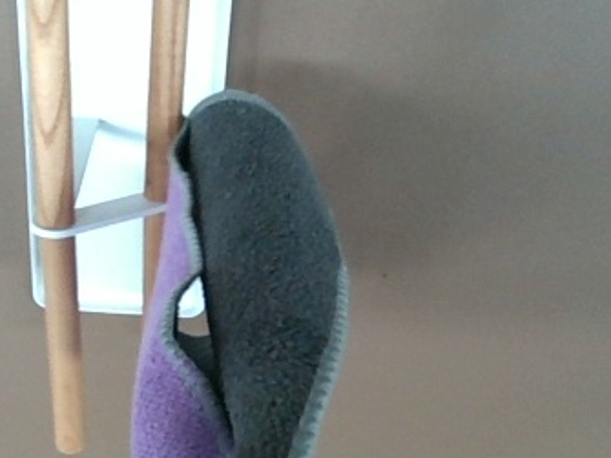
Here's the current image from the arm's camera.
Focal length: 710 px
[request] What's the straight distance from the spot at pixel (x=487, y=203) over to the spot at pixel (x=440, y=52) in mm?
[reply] 97 millimetres
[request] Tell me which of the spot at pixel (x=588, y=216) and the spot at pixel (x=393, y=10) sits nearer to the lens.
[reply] the spot at pixel (x=393, y=10)
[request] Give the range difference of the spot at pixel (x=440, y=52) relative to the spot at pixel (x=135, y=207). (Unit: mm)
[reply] 98 millimetres
